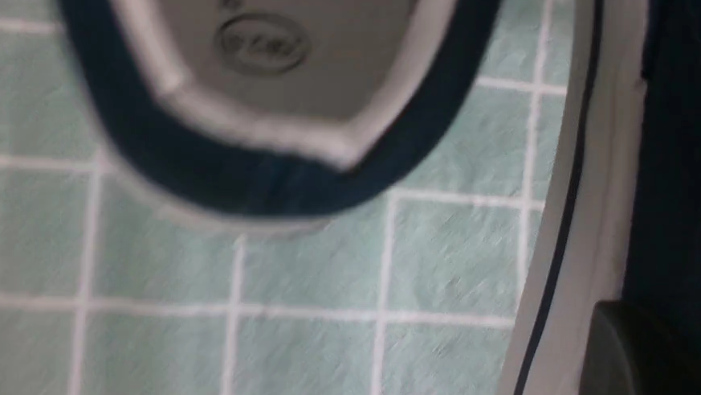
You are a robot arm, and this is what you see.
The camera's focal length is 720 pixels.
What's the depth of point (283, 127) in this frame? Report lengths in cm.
9
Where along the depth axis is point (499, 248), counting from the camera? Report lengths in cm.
25
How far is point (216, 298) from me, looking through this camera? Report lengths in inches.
9
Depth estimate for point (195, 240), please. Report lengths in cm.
23
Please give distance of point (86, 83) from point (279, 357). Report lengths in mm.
158
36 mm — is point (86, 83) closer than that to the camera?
nope
